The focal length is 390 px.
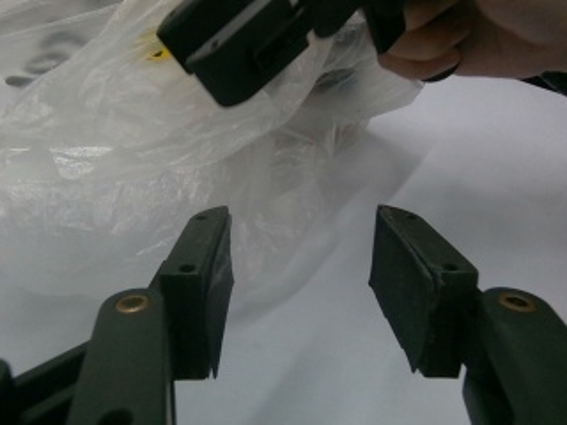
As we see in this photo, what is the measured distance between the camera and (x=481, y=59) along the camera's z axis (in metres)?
0.204

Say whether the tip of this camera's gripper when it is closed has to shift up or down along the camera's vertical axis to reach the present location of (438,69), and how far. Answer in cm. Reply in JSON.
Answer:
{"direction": "up", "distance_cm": 8.3}

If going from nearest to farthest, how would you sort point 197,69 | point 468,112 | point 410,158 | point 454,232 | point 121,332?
point 121,332
point 197,69
point 454,232
point 410,158
point 468,112

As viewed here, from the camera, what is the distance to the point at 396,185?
0.302 metres

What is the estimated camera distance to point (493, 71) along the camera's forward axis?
211mm

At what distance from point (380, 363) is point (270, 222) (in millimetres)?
103

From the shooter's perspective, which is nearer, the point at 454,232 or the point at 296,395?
the point at 296,395

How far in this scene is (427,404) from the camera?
0.171 metres

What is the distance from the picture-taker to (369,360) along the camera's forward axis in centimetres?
18.3

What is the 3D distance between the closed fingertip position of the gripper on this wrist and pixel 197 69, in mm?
71

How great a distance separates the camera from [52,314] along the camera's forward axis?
0.173 m

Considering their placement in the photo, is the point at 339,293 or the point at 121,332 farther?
the point at 339,293

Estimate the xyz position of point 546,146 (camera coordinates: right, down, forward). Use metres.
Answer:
(0.268, -0.068, 0.403)

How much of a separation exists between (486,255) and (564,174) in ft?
0.570

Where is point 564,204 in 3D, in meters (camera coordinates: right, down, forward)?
(0.227, -0.006, 0.319)

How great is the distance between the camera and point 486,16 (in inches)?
7.42

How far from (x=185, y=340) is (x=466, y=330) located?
0.172 ft

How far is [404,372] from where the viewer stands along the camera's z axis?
181 millimetres

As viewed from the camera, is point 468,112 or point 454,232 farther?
point 468,112

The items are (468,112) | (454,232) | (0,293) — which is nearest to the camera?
(0,293)

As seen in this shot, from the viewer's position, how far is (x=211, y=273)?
0.078 m

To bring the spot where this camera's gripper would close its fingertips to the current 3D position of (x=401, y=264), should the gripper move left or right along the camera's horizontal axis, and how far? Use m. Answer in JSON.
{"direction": "right", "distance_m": 0.021}

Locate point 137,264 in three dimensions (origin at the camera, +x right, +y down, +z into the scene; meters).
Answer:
(-0.074, 0.027, 0.192)

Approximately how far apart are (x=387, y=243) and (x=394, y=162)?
0.829ft

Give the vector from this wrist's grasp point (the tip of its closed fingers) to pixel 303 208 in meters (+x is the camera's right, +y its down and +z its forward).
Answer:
(0.009, -0.011, 0.147)

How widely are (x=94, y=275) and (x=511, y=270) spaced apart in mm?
245

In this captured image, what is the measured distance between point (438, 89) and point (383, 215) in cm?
45.3
